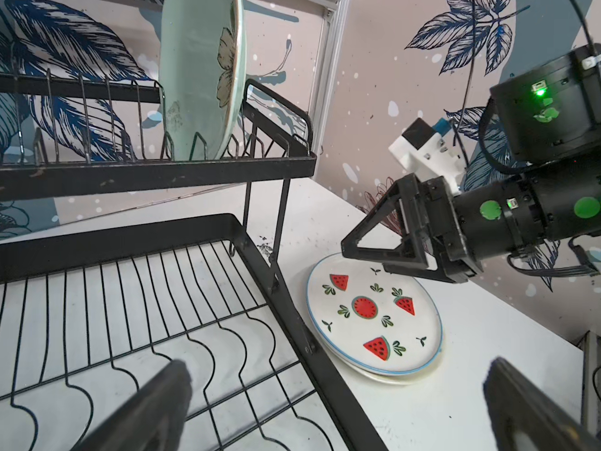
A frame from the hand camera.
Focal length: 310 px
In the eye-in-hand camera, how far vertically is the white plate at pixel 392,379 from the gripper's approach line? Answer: down: 267 millimetres
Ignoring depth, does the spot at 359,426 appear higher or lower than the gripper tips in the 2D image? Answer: lower
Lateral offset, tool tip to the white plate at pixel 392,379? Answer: right: 73 millimetres
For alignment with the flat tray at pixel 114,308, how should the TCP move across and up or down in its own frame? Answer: left: 258 millimetres, then down: 185 millimetres
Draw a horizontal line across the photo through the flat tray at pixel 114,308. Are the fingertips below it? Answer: yes
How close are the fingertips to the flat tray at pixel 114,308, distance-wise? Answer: 381 millimetres
